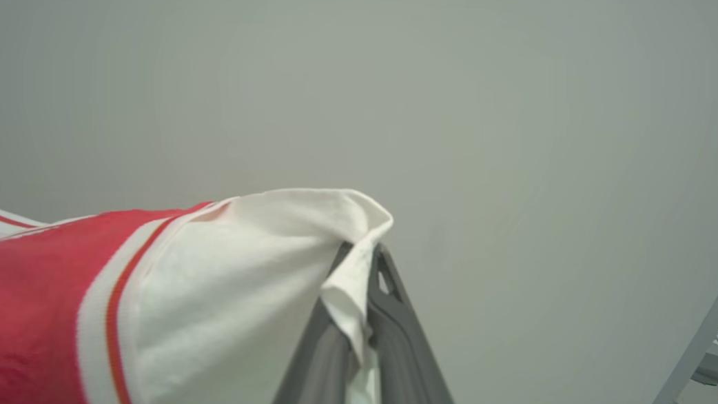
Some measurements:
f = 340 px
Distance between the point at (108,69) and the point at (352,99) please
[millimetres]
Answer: 256
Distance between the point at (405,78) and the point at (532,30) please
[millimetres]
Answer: 120
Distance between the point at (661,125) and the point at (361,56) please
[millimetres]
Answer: 291
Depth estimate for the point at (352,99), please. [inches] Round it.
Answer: 13
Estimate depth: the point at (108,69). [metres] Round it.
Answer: 0.34
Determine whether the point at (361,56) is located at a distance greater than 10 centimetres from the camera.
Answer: yes
